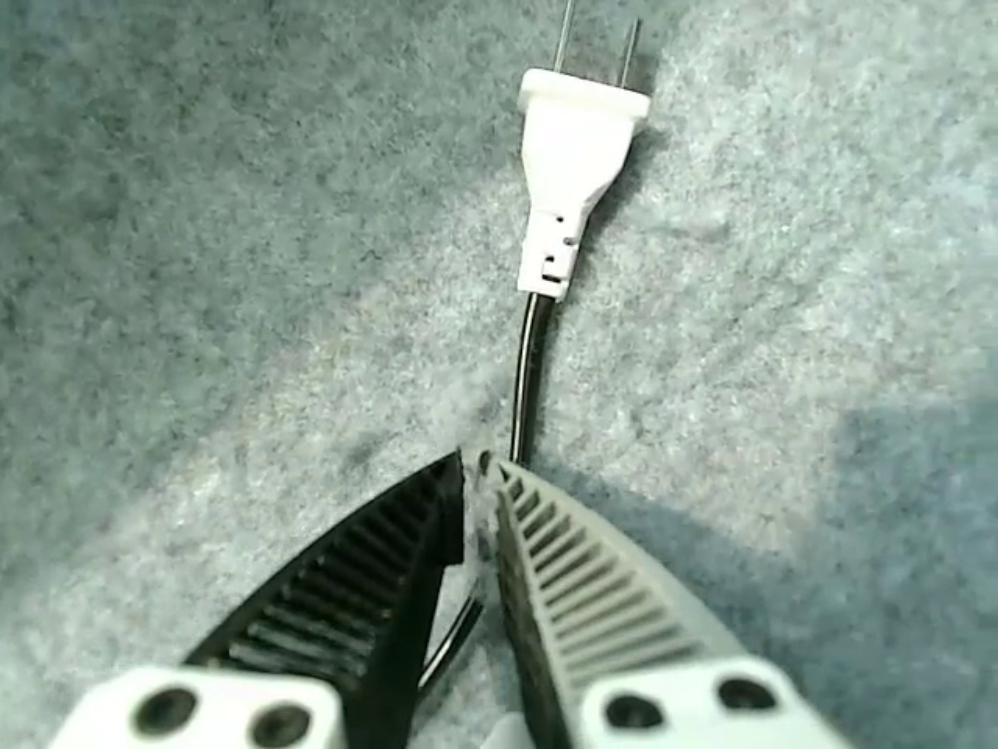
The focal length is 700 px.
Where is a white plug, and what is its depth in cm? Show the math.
Position in the image: (580, 125)
Opposite edges: (524, 131), (618, 174)
Size in pixels = sqrt((618 - 524)^2 + (174 - 131)^2) = 103 px
Physical size: about 1.9 cm
Distance = focal length * physical size / size in pixels = 700 * 1.9 / 103 = 12.9 cm
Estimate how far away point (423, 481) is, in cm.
11.9
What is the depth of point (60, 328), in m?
0.140
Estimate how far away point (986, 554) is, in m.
0.133
